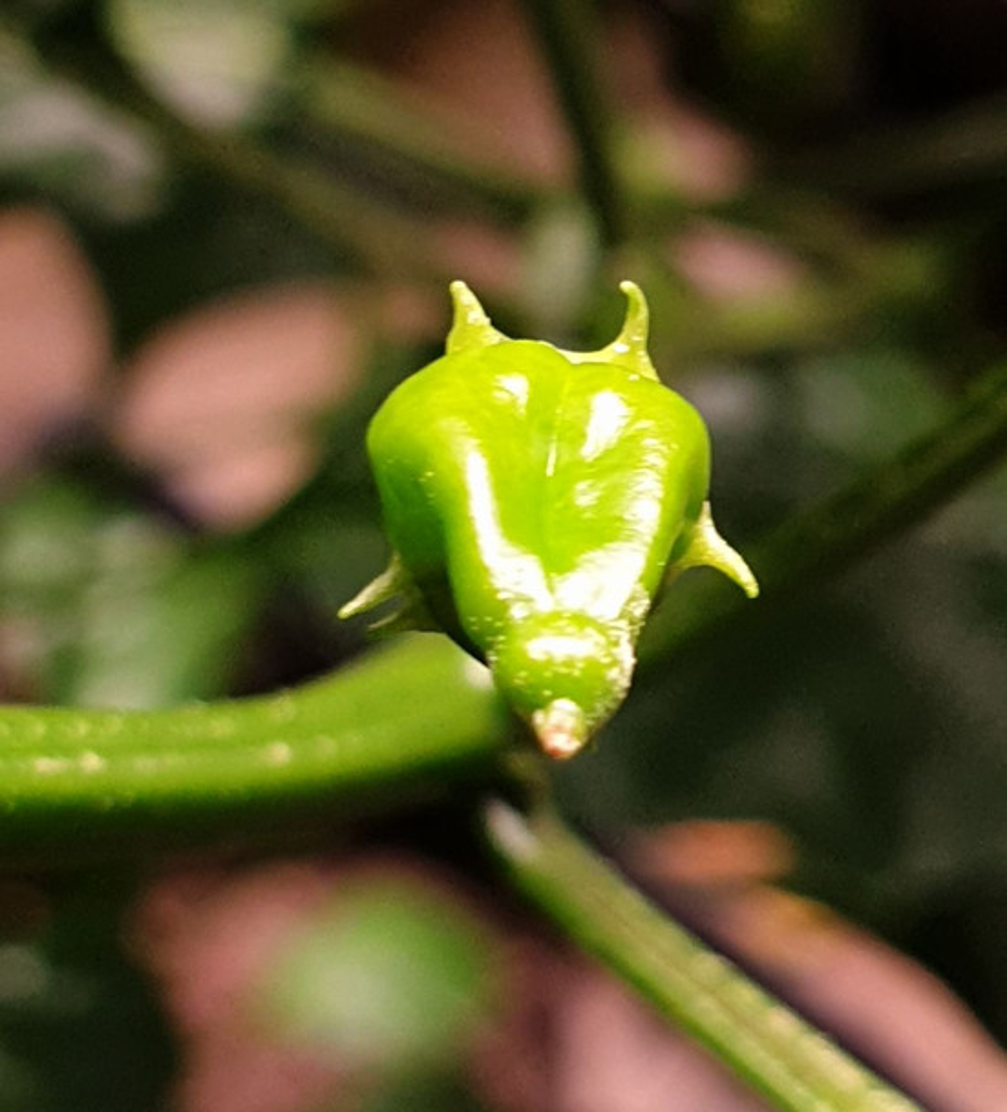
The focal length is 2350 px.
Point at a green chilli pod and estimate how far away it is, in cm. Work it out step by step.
Position in the image: (541, 513)
Opposite edges: (461, 282), (571, 754)
Size in the image = √((571 - 461)² + (754 - 282)²) = 485 px
Real size ≈ 1.8 cm
Depth = focal length × real size / size in the image = 2350 × 1.8 / 485 = 8.7 cm
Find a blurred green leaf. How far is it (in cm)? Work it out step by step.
Position in the image: (384, 979)
Opposite edges: (265, 992), (490, 966)
Size in the image = √((490 - 265)² + (992 - 966)²) = 226 px
Real size ≈ 1.7 cm
Depth = focal length × real size / size in the image = 2350 × 1.7 / 226 = 17.7 cm
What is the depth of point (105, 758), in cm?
9.1
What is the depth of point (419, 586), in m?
0.09
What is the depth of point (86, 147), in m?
0.16
